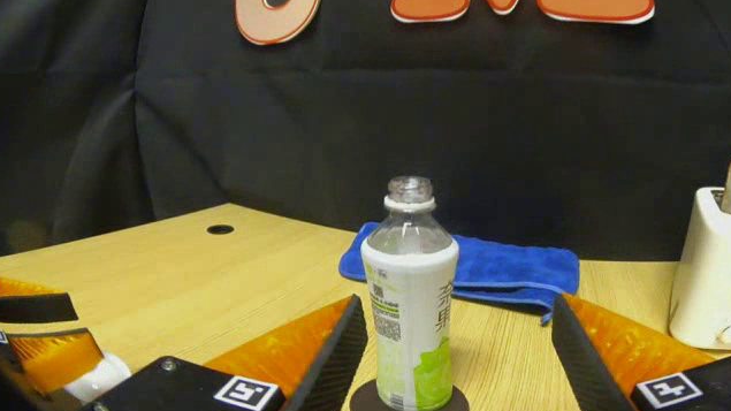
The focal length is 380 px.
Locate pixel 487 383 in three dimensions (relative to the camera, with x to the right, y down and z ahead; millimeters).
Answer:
(89, 175, 268)

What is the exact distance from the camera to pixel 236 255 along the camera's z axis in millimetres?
524

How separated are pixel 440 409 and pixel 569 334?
17.5cm

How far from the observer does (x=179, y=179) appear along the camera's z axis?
787 millimetres

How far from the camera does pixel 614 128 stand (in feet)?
1.112

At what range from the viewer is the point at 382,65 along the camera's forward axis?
1.504ft

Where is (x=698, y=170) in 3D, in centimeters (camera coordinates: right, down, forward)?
(37.8, -2.7, 30.1)

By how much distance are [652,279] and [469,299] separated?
240 mm

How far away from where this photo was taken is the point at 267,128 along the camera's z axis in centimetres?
61.5

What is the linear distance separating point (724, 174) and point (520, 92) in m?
0.285

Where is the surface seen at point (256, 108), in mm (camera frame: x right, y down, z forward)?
(-199, -181, 616)

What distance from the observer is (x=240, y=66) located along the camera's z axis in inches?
23.94

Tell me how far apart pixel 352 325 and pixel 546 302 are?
10.82 inches

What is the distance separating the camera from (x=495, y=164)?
0.433m

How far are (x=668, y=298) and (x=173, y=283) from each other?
1.994ft

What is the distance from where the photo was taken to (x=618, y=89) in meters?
0.318

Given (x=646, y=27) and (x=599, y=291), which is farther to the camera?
(x=599, y=291)

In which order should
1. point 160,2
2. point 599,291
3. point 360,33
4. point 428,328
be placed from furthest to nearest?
point 160,2 > point 360,33 > point 599,291 > point 428,328

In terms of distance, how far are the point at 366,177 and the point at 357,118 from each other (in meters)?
0.099

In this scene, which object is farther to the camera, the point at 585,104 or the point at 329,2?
the point at 329,2

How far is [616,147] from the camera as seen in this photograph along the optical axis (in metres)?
0.347

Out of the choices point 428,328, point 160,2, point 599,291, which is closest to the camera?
point 428,328
